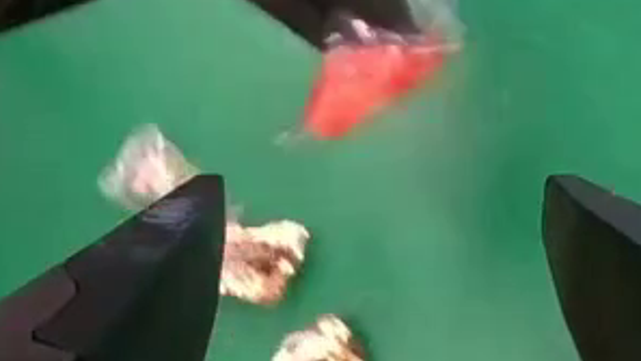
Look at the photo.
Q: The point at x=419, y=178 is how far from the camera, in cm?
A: 26.6 cm
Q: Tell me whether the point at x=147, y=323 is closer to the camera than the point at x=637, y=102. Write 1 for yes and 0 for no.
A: 1
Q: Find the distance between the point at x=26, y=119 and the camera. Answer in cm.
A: 39.4 cm
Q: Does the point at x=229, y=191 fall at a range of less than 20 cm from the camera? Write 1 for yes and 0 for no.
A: 0
